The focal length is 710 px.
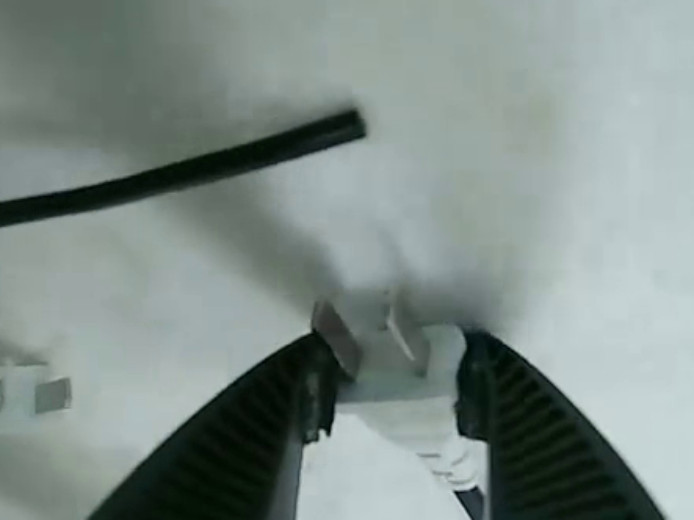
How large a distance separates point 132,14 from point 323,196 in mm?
35

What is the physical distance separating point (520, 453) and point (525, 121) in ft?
0.150

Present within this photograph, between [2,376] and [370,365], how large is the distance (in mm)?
93

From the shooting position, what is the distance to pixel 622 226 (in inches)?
3.96

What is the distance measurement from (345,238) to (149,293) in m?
0.044

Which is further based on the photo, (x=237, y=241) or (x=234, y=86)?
(x=237, y=241)

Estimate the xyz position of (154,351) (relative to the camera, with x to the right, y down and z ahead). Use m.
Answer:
(-0.040, 0.019, 0.151)

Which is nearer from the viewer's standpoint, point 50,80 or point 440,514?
point 50,80

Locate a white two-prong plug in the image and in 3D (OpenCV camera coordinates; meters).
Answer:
(406, 375), at (0.010, 0.020, 0.122)

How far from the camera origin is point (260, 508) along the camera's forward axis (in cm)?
9.2

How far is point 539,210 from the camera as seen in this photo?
10.1 cm

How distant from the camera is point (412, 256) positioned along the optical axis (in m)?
0.114

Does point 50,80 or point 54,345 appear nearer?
point 50,80

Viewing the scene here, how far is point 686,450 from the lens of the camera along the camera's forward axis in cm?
13.2

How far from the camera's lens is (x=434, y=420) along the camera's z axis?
0.126 metres

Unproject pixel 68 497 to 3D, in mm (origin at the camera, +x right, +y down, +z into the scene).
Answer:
(-81, 70, 215)

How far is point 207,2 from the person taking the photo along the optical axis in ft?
0.294

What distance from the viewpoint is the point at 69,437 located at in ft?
0.615
